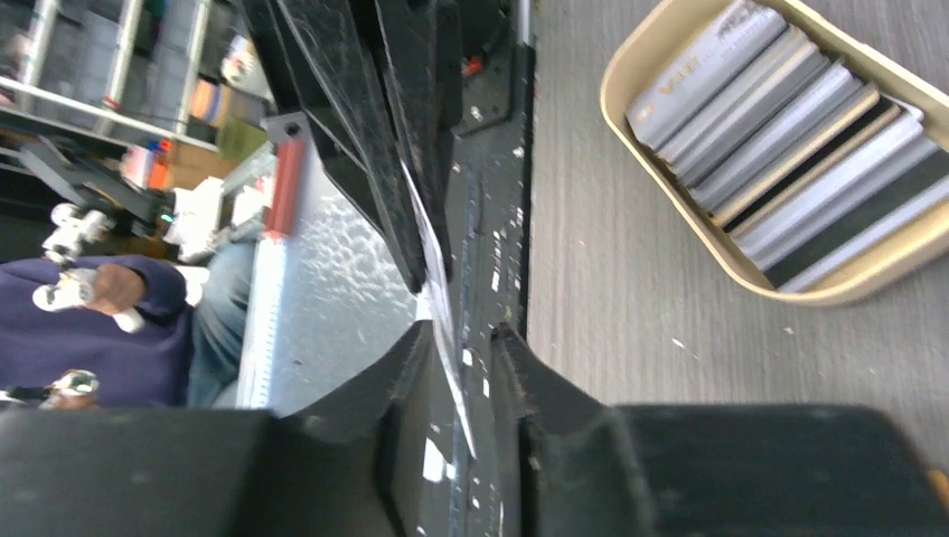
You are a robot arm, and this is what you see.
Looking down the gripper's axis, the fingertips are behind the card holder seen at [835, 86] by 0.124 meters.
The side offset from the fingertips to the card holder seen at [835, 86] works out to 0.171 meters to the right.
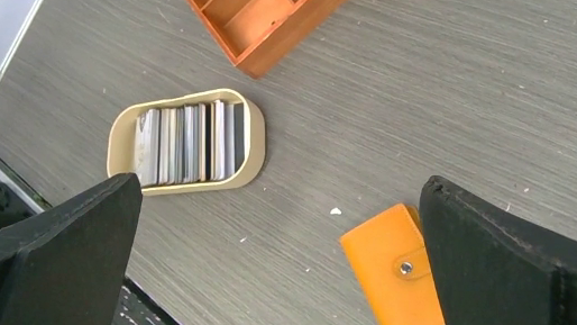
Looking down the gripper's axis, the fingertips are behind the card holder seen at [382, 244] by 0.112 meters.
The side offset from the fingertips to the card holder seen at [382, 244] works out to 0.088 meters to the right.
